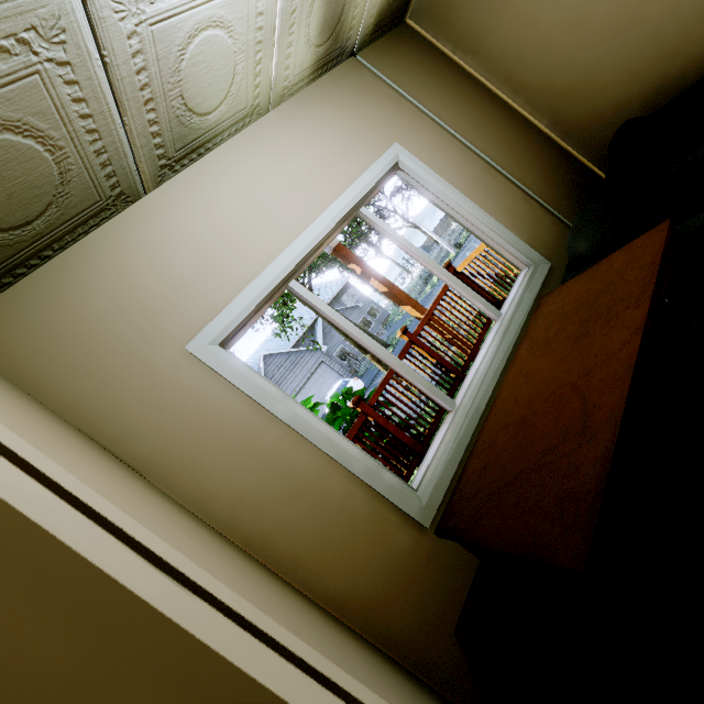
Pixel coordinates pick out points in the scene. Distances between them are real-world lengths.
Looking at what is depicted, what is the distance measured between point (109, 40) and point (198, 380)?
4.13ft

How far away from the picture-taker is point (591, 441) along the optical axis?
1007 millimetres

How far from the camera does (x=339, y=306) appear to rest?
1473 inches

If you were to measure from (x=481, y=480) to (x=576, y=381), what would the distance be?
50 cm

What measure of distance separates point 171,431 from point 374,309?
37.6 m

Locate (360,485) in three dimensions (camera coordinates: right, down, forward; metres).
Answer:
(0.04, 0.62, 1.63)

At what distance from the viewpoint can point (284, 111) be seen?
2279mm

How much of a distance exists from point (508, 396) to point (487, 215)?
1504 millimetres

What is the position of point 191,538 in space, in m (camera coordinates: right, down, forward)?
(-0.46, 0.53, 1.01)

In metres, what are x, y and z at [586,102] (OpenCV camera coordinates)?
(1.90, -2.01, 2.85)

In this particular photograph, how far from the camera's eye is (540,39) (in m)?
2.72

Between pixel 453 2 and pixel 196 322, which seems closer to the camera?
pixel 196 322

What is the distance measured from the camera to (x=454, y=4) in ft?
9.32

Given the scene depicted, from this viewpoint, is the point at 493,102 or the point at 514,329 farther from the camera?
the point at 493,102

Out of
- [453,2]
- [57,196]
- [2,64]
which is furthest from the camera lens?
[453,2]

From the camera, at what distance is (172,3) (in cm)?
131

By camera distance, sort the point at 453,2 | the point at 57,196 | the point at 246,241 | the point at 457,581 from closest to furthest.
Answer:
the point at 57,196 → the point at 457,581 → the point at 246,241 → the point at 453,2

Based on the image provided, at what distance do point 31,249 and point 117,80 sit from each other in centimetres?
75

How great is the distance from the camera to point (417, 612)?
4.99ft

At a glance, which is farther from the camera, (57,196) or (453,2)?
(453,2)

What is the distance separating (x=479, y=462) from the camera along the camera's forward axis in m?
1.44

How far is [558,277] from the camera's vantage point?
8.21ft

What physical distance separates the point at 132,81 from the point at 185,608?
178 cm
